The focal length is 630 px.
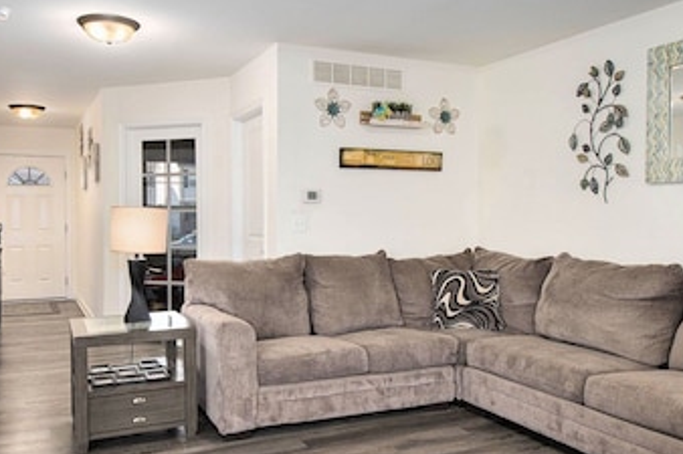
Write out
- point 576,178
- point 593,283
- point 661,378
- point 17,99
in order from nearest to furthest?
1. point 661,378
2. point 593,283
3. point 576,178
4. point 17,99

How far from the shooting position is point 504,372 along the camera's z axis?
3.59 metres

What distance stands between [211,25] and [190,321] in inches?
74.9

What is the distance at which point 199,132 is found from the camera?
19.0 ft

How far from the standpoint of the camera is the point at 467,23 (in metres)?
4.07

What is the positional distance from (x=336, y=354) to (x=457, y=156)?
7.43ft

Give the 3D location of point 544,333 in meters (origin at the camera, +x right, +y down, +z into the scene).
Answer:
(1.22, 0.65, 3.90)

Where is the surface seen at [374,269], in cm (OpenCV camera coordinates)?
(21, 29, 427)

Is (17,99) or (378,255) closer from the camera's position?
(378,255)

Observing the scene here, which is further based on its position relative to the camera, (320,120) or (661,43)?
(320,120)

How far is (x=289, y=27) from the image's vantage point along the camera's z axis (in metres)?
4.11

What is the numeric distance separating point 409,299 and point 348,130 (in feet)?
4.38

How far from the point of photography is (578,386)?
314 cm

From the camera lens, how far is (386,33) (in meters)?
4.27

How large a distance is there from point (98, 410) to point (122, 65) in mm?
3079

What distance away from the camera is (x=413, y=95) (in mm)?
4971

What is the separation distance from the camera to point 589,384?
3083 millimetres

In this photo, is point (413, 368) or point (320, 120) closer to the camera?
point (413, 368)

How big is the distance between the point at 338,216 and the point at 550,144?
1577mm

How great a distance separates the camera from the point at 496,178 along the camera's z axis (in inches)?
199

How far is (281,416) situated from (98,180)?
3.87 metres

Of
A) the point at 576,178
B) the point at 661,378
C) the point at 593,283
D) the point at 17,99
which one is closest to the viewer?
the point at 661,378

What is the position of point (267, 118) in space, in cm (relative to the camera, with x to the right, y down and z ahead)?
(-56, -81, 469)
